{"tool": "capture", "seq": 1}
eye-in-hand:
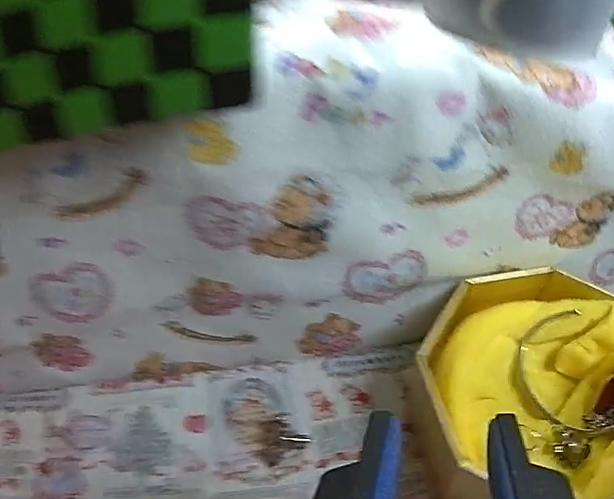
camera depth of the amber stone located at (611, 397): 178 mm
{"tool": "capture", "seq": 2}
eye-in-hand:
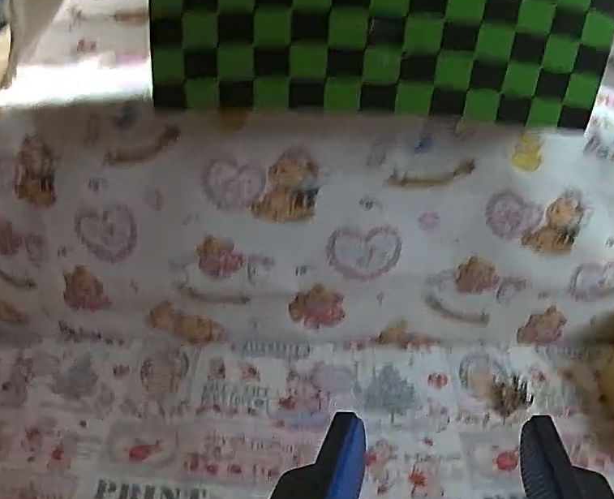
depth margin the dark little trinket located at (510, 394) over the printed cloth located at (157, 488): 41 mm
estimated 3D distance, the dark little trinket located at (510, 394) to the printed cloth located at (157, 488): 182 mm
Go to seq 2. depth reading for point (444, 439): 217 mm
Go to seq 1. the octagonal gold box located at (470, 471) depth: 150 mm
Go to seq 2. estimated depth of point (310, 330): 269 mm
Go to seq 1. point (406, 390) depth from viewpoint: 218 mm
